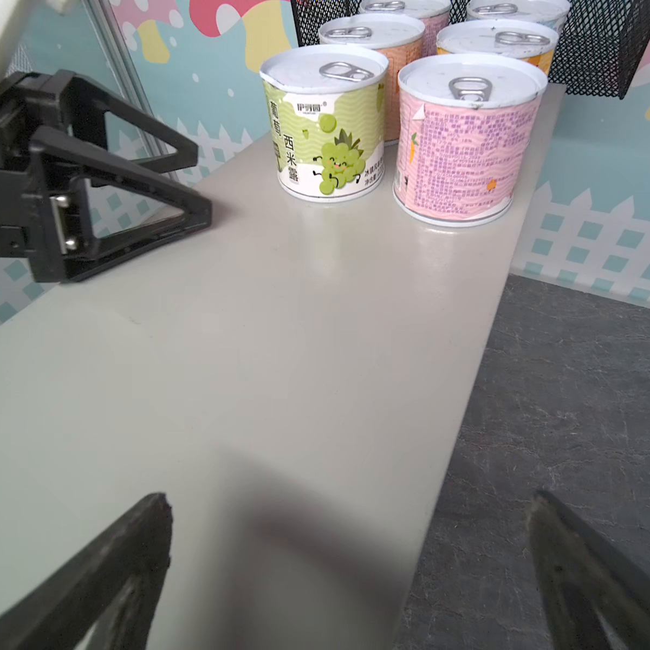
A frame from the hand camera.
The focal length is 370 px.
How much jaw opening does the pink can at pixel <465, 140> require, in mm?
The physical width of the pink can at pixel <465, 140> comes out to 66 mm.
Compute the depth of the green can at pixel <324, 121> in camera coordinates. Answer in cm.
The green can at pixel <324, 121> appears at a camera distance of 19.9 cm.
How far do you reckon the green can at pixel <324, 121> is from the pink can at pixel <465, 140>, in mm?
The pink can at pixel <465, 140> lies at a distance from the green can at pixel <324, 121> of about 76 mm.
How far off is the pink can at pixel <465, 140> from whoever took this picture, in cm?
The depth of the pink can at pixel <465, 140> is 17.8 cm.
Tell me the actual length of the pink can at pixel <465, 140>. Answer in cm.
The longest visible dimension of the pink can at pixel <465, 140> is 9.7 cm.
